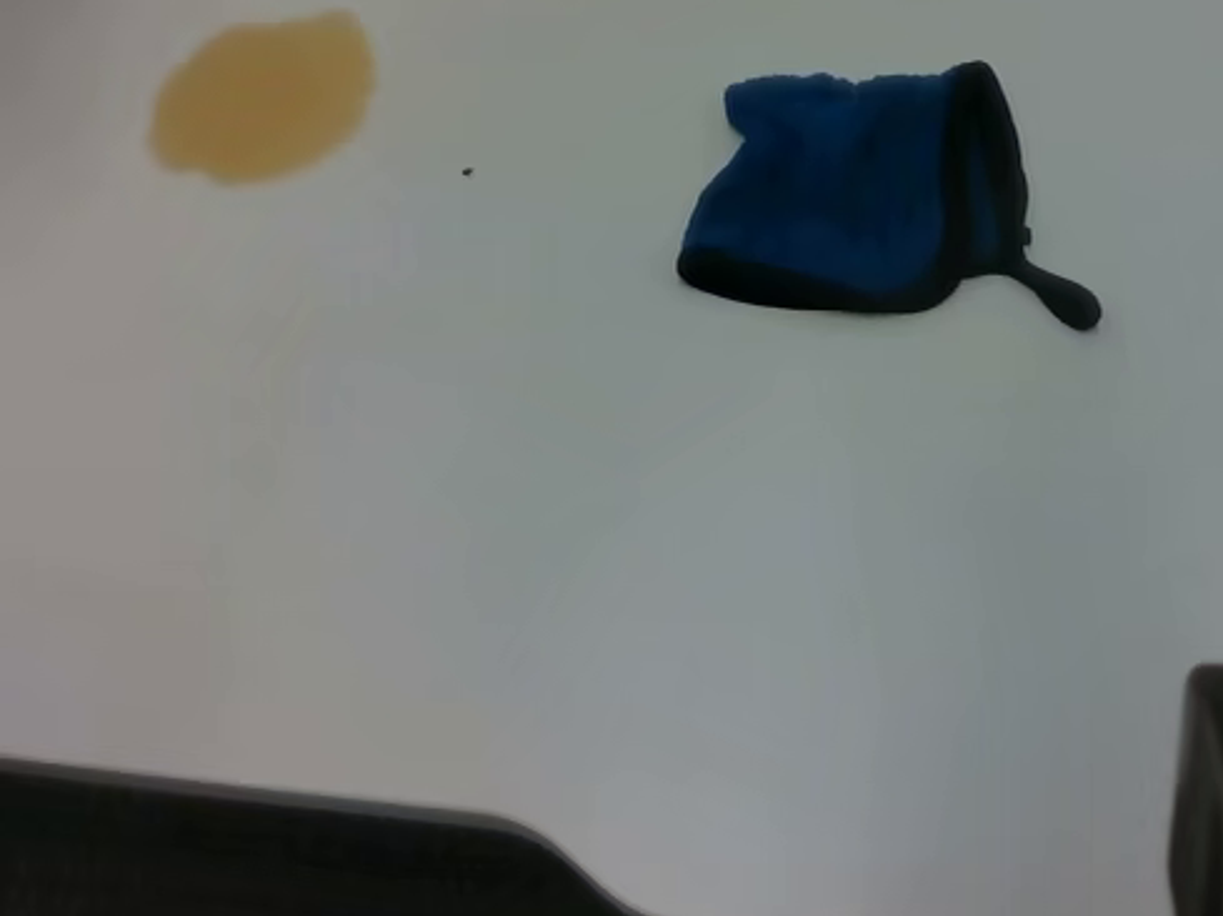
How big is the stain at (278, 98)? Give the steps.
Real span ≈ 8.6 cm
Opposite edges: (154, 116), (375, 85)
Apparent span = √((375 - 154)² + (116 - 85)²) = 223 px
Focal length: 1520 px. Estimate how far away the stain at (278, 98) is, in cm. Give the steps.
Depth = focal length × real span / apparent span = 1520 × 8.6 / 223 = 58.6 cm
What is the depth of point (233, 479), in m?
0.522
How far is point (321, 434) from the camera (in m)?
0.531
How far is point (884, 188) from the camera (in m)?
0.581
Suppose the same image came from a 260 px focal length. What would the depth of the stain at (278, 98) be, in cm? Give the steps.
Depth = focal length × real span / apparent span = 260 × 8.6 / 223 = 10.0 cm
